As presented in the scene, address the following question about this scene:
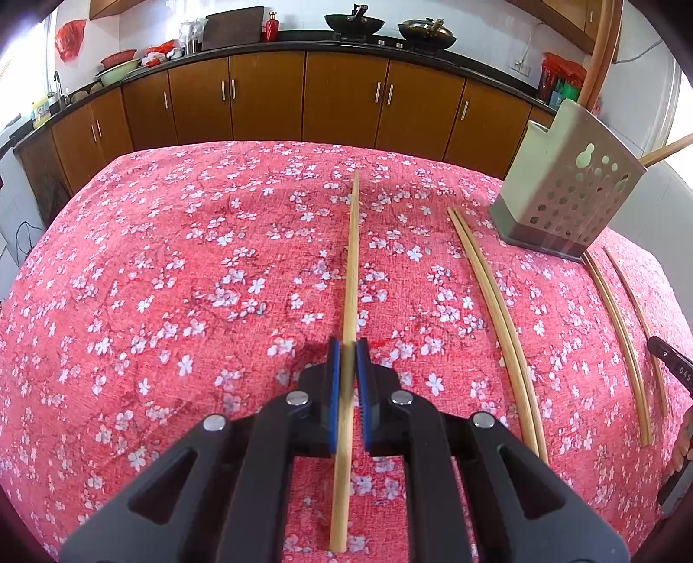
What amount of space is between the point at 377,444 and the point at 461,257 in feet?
0.529

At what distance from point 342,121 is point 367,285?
4.219 feet

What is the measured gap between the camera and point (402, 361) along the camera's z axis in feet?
0.430

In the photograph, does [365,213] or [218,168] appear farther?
[218,168]

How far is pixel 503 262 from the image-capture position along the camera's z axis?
190mm

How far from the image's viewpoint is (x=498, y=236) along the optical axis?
0.215 m

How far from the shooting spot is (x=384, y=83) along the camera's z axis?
988 millimetres

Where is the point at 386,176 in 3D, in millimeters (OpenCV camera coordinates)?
(41, -105, 247)

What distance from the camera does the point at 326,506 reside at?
8.3 cm

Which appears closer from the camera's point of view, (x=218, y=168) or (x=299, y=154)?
(x=218, y=168)

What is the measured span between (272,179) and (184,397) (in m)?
0.192

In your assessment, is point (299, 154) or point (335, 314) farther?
point (299, 154)

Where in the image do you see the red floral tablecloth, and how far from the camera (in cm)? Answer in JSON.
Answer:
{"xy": [173, 282], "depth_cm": 14.3}

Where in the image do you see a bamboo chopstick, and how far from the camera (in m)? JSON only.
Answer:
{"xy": [351, 269], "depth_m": 0.160}

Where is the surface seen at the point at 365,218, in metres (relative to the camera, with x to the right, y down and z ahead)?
(0.016, -0.049, 0.200)

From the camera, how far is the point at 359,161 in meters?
0.262

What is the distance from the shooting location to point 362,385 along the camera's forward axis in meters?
0.084

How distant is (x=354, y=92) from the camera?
1.033 meters

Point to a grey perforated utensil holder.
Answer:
(568, 195)

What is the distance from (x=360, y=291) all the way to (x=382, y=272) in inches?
0.87
